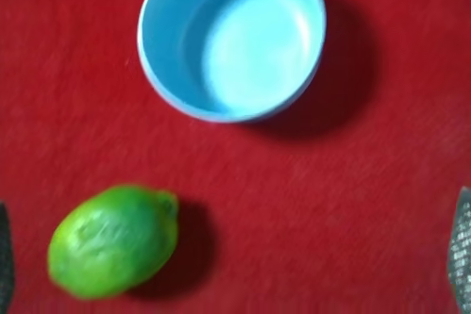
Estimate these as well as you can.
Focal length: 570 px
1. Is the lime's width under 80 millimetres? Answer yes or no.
yes
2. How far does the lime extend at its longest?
approximately 87 millimetres
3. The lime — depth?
approximately 331 millimetres
